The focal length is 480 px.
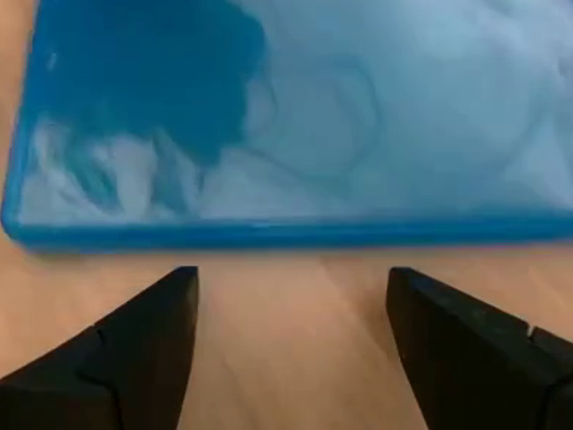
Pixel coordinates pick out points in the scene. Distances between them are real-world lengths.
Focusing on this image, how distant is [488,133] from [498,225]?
0.082 ft

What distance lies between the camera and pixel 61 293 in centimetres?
10.3

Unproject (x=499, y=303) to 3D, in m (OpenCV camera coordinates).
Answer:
(0.049, 0.021, 0.116)

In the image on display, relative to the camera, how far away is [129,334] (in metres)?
0.070

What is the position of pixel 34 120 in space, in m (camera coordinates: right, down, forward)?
(-0.062, -0.023, 0.111)

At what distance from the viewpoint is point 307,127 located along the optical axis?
122mm

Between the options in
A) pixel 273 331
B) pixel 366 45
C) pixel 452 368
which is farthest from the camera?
pixel 366 45

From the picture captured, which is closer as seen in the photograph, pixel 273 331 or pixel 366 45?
pixel 273 331

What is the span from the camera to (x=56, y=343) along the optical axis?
0.099 m

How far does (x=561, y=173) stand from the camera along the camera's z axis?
0.125 meters

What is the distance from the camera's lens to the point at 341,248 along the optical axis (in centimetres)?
11.5

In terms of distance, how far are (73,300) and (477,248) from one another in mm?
95

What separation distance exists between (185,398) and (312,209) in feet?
0.164

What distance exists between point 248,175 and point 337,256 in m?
0.028

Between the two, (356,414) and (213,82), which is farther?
(213,82)

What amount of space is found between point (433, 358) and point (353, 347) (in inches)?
0.86

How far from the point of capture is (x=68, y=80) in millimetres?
117

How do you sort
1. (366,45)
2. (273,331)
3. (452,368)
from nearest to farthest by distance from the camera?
(452,368) < (273,331) < (366,45)

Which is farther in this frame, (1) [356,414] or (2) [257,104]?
(2) [257,104]

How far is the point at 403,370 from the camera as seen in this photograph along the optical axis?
0.107 m

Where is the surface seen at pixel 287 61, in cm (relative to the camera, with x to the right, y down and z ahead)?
(0.0, -4.1, 12.8)

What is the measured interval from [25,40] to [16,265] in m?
0.064

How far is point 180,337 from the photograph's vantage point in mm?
88
